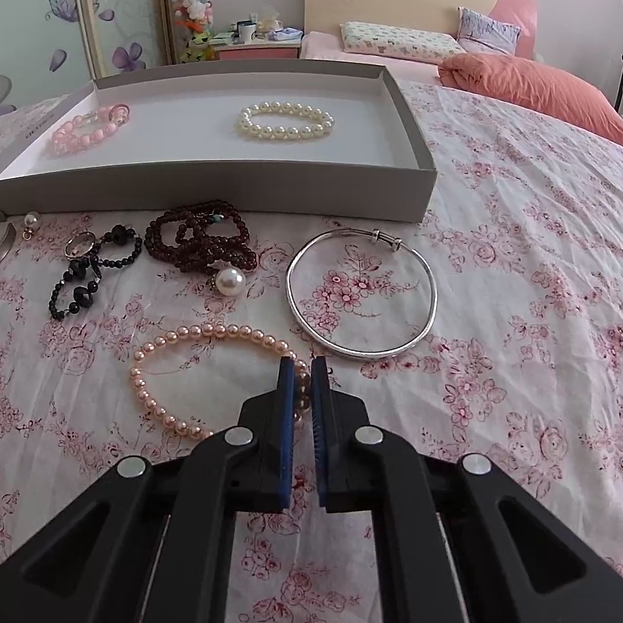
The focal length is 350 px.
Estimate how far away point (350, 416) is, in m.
0.084
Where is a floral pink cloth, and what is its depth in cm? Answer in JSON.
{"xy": [586, 348], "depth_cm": 13.0}
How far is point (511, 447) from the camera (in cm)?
10.6
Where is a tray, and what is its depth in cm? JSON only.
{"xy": [179, 150], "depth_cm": 23.1}
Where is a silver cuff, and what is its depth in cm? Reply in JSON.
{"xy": [377, 234], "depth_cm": 17.1}
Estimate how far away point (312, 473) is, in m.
0.105
